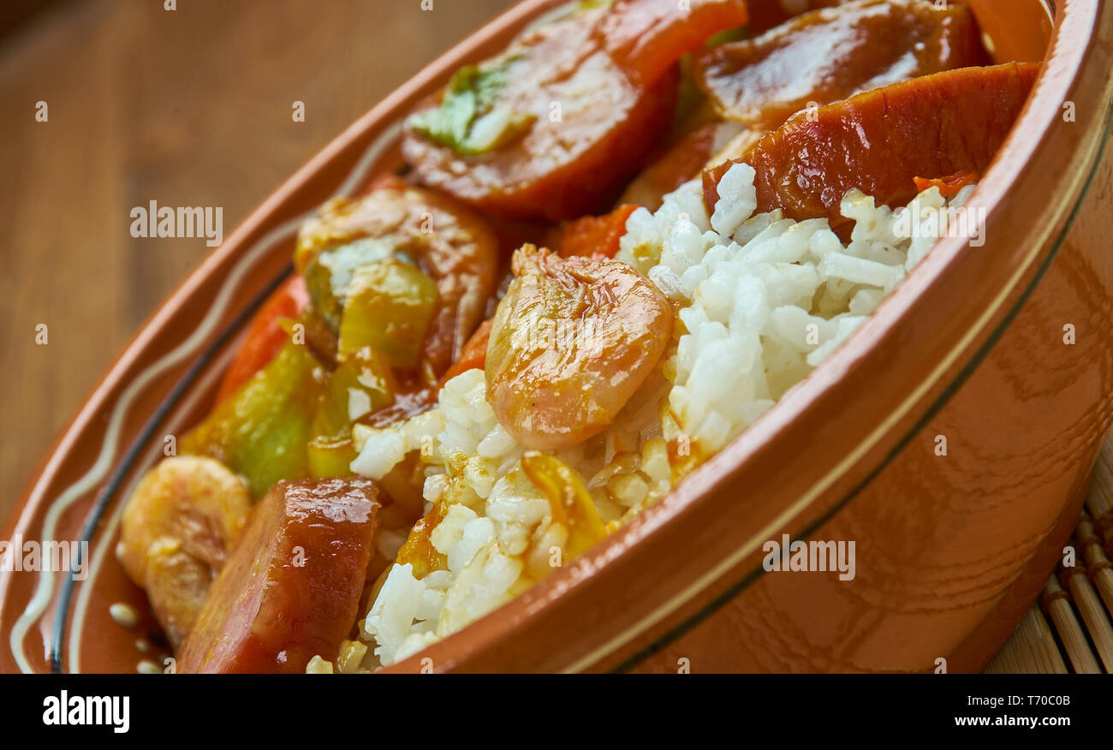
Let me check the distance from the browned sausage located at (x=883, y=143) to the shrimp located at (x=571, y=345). Close to 45 millimeters.
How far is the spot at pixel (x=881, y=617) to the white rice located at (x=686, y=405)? approx 32 millimeters
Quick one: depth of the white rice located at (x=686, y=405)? Its depth is about 179 millimeters.
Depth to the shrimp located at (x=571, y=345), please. About 193 millimeters from the camera.
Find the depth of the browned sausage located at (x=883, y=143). Maybe 193 millimeters.
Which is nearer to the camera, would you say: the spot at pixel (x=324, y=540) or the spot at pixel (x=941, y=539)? The spot at pixel (x=941, y=539) is nearer the lens.
